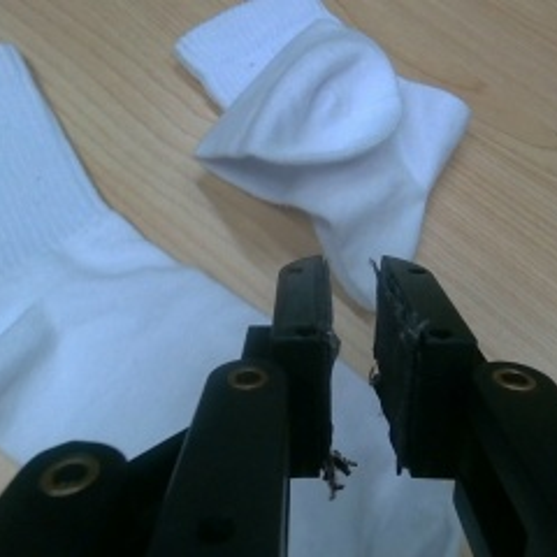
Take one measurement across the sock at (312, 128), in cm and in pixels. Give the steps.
Real size ≈ 7.2 cm
Opposite edges: (257, 197), (377, 49)
Size in pixels = sqrt((377 - 257)^2 + (197 - 49)^2) = 191 px
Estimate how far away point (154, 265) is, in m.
0.177
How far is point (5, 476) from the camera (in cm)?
15.3
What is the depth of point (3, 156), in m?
0.193
